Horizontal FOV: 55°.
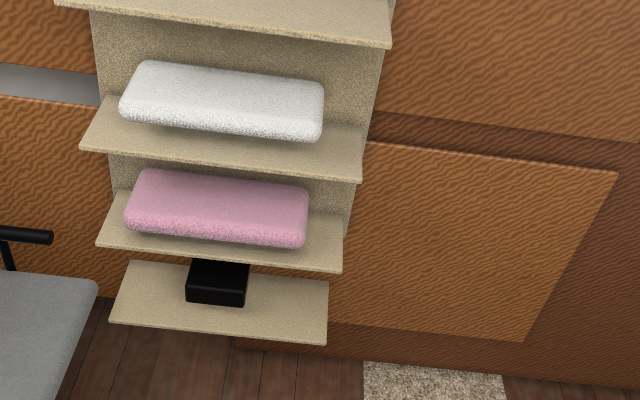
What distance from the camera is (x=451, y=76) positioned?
4.998 feet

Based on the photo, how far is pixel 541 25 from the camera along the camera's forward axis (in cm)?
142.6

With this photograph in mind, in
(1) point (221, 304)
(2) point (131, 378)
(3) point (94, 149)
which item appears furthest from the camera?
(2) point (131, 378)

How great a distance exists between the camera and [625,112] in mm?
1572

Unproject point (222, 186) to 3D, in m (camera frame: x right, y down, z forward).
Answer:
(-0.268, -0.037, 1.684)

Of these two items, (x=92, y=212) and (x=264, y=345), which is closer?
(x=92, y=212)

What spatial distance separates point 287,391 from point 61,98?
4.168 ft

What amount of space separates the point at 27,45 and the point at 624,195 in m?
1.670

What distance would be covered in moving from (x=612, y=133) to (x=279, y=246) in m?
0.926

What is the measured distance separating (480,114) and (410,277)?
2.133ft

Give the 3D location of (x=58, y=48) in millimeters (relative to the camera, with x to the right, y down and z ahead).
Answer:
(-646, -374, 1515)

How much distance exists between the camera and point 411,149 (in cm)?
167.6

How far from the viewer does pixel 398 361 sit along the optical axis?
2.372 meters

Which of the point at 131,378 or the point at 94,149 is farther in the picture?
the point at 131,378

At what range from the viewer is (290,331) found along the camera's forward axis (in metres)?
1.877

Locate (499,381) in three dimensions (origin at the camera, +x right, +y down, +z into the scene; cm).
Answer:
(69.8, 70.6, 238.4)

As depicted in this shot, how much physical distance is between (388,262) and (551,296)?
1.941 feet

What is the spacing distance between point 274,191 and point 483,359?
3.854ft

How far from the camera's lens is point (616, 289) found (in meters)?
2.050

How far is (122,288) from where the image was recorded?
1.920 m

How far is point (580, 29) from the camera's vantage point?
1429mm

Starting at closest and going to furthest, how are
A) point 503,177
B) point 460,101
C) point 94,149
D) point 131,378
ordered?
point 94,149 < point 460,101 < point 503,177 < point 131,378
